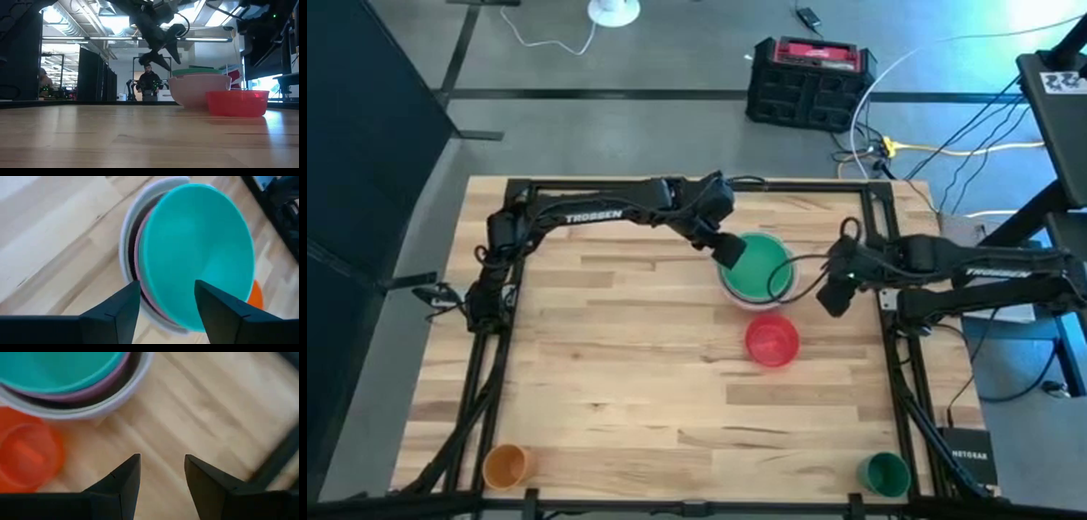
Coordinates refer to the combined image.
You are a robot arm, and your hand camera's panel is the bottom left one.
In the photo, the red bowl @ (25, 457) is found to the left of the gripper.
